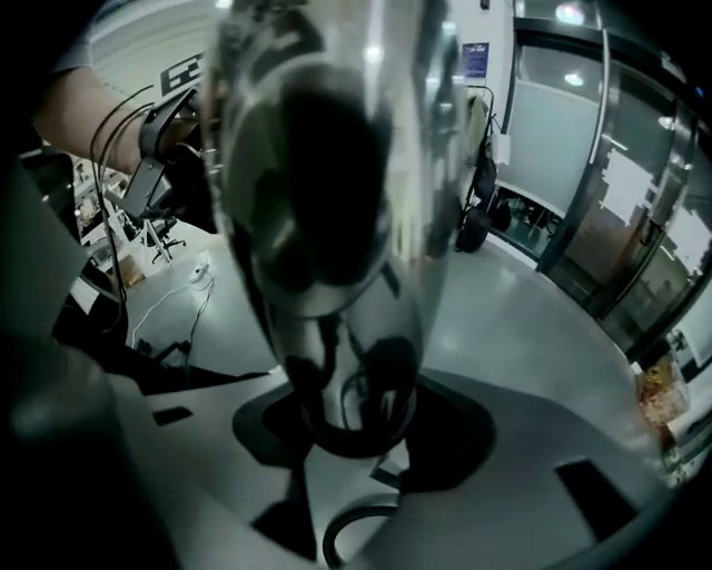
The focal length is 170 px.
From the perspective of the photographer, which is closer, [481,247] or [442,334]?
[442,334]

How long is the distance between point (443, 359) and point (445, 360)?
0.01 meters

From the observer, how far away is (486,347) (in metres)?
0.78

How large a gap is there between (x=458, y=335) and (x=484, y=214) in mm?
1252

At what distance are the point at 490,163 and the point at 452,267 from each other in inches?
39.08

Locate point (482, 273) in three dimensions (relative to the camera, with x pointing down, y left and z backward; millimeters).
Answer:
(-78, -1059, -1283)

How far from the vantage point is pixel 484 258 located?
4.792 feet

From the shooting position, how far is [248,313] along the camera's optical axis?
944 mm

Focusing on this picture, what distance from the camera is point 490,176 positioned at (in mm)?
1080

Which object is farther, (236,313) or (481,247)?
(481,247)

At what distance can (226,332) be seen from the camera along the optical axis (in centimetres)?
82.9

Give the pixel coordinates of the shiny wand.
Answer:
[334,167]

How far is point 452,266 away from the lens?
1.32 metres

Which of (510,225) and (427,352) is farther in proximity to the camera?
(510,225)

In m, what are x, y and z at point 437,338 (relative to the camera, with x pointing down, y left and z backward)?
(0.302, -0.407, -0.823)

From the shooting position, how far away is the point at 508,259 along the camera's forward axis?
1501mm

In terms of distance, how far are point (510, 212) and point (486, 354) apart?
5.984 ft

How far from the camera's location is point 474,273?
4.187 ft
